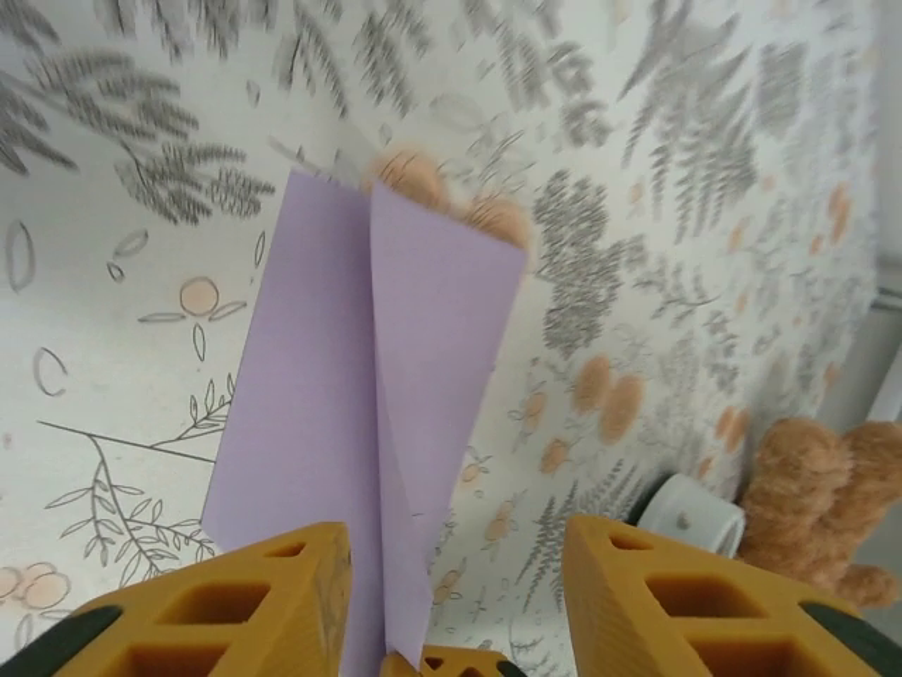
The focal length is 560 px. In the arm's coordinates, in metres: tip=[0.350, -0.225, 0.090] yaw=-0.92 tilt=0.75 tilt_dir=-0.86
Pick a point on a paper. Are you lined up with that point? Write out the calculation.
Paper: at (381, 316)
Spot straight below the gripper: (251, 389)
Offset right in the image: about 0.042 m
Offset up in the image: about 0.009 m
Image right, in the arm's axes = (cos(yaw), sin(yaw)) = (cos(-0.92), sin(-0.92)) = (0.606, -0.796)
Image up, in the arm's axes = (-sin(yaw), cos(yaw)) = (0.796, 0.606)
Move = offset right * image right + offset up * image up = 0.042 * (0.606, -0.796) + 0.009 * (0.796, 0.606) = (0.033, -0.028) m
Goal = tip + move = (0.350, -0.225) + (0.033, -0.028) = (0.383, -0.253) m
Distance to move = sqrt(0.033^2 + (-0.028)^2) = 0.043 m
Lined up (within 0.02 m)? 0.043 >= 0.02, so no
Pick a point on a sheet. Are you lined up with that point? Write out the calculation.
Sheet: at (681, 144)
Spot straight below the gripper: (251, 389)
Offset right in the image: about 0.215 m
Offset up in the image: about 0.048 m
Image right, in the arm's axes = (cos(yaw), sin(yaw)) = (cos(-0.92), sin(-0.92)) = (0.606, -0.796)
Image up, in the arm's axes = (-sin(yaw), cos(yaw)) = (0.796, 0.606)
Move = offset right * image right + offset up * image up = 0.215 * (0.606, -0.796) + 0.048 * (0.796, 0.606) = (0.168, -0.142) m
Goal = tip + move = (0.350, -0.225) + (0.168, -0.142) = (0.518, -0.367) m
Distance to move = sqrt(0.168^2 + (-0.142)^2) = 0.220 m
Lined up (within 0.02 m)? 0.220 >= 0.02, so no
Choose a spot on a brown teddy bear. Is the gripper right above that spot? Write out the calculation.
Brown teddy bear: at (825, 487)
Spot straight below the gripper: (251, 389)
Offset right in the image: about 0.393 m
Offset up in the image: about -0.209 m
Image right, in the arm's axes = (cos(yaw), sin(yaw)) = (cos(-0.92), sin(-0.92)) = (0.606, -0.796)
Image up, in the arm's axes = (-sin(yaw), cos(yaw)) = (0.796, 0.606)
Move = offset right * image right + offset up * image up = 0.393 * (0.606, -0.796) + (-0.209) * (0.796, 0.606) = (0.072, -0.439) m
Goal = tip + move = (0.350, -0.225) + (0.072, -0.439) = (0.422, -0.664) m
Distance to move = sqrt(0.072^2 + (-0.439)^2) = 0.445 m
Lined up (within 0.02 m)? 0.445 >= 0.02, so no
